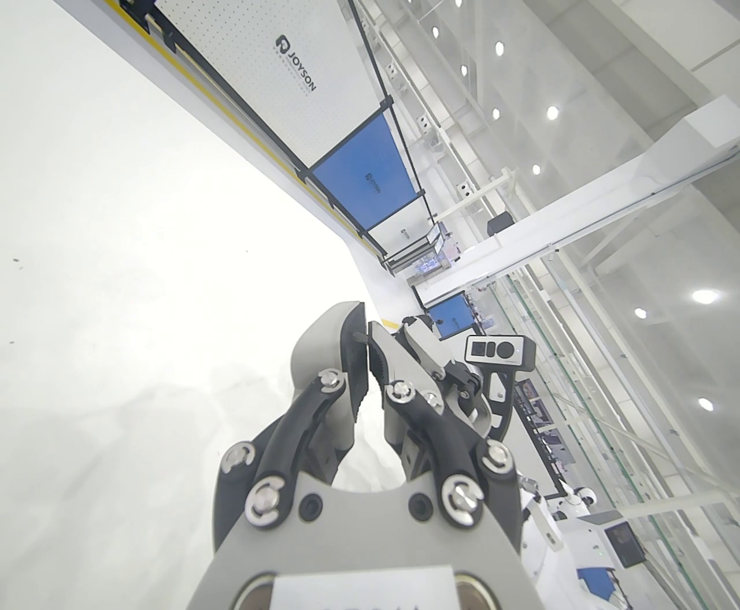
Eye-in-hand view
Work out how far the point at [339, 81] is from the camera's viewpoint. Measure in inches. 67.6 inches or so.
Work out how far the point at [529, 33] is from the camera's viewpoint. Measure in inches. 120.3 inches or so.
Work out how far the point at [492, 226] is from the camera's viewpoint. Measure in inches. 161.5 inches or so.
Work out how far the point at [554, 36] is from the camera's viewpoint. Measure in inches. 110.1 inches or so.
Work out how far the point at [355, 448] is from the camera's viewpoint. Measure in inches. 13.7 inches or so.
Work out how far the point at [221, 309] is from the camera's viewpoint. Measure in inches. 10.2 inches or so.
